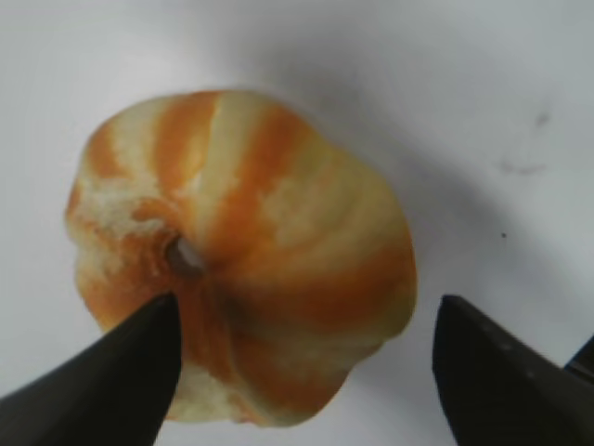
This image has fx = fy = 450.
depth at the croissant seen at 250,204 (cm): 10.4
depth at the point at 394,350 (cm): 16.2
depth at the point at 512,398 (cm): 8.0
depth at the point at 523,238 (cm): 15.4
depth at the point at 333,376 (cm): 12.5
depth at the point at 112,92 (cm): 12.7
